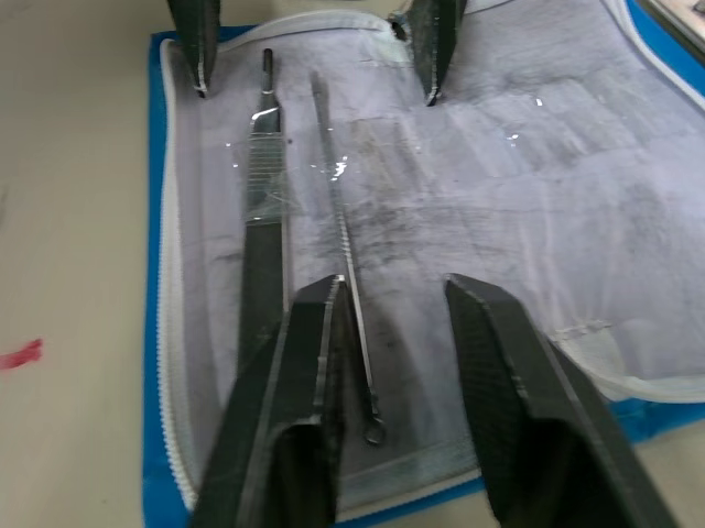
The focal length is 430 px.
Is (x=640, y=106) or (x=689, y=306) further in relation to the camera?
(x=640, y=106)

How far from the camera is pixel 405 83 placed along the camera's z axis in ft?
0.492

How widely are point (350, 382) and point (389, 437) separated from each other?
14 mm

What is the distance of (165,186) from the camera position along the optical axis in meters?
0.117

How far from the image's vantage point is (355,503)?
82mm

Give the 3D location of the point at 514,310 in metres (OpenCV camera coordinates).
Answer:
(0.029, 0.009, 0.076)

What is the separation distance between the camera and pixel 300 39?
164 millimetres

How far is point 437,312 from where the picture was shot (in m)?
0.104

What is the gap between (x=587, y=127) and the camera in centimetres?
13.4

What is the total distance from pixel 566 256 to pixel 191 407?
0.098 m

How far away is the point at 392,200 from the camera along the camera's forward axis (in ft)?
0.398

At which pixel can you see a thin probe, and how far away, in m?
(338, 221), 0.116 m

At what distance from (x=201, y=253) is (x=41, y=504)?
62mm

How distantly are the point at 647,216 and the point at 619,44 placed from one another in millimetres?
90

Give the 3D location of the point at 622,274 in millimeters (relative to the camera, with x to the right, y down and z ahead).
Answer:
(69, 4, 109)

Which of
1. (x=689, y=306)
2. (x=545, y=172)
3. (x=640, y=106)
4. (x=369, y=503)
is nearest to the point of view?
(x=369, y=503)

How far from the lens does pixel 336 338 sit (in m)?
0.078

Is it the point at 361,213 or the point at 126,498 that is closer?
the point at 126,498
